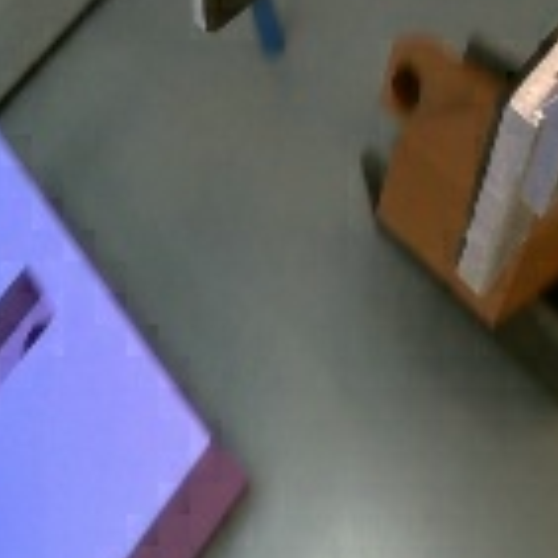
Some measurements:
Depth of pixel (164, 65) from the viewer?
43.1 cm
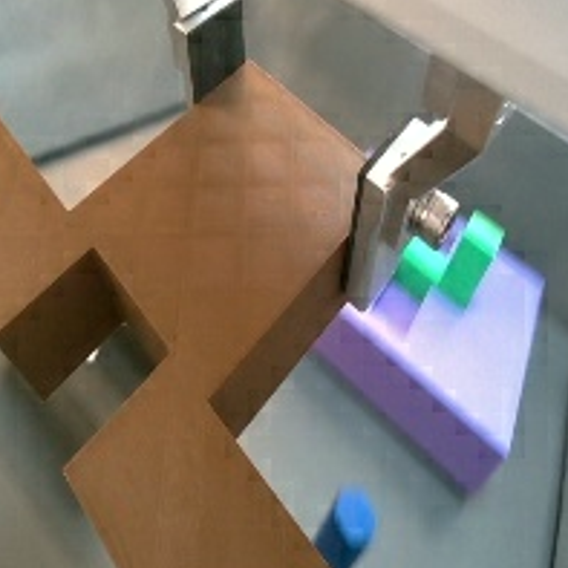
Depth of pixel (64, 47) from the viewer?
48.1 cm
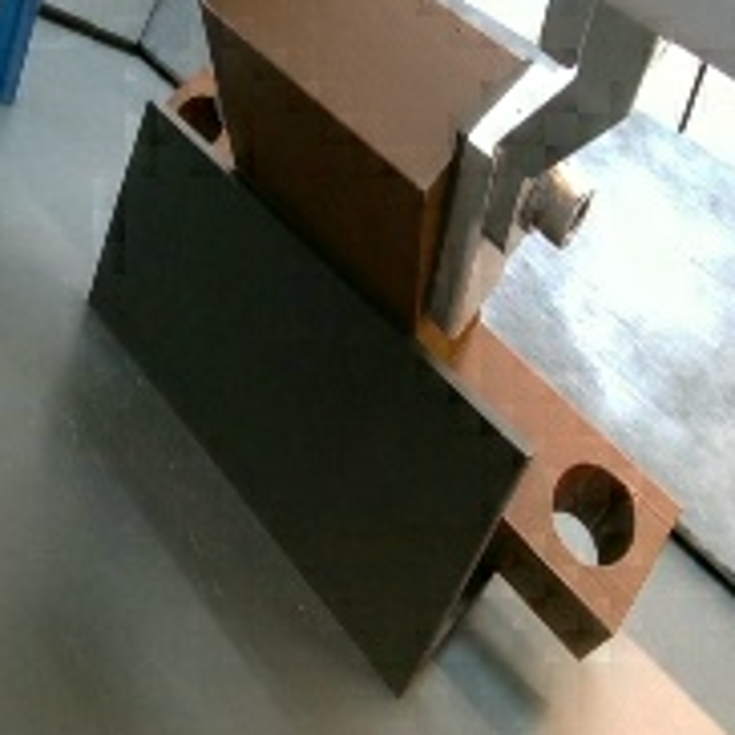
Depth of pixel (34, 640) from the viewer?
9.7 cm
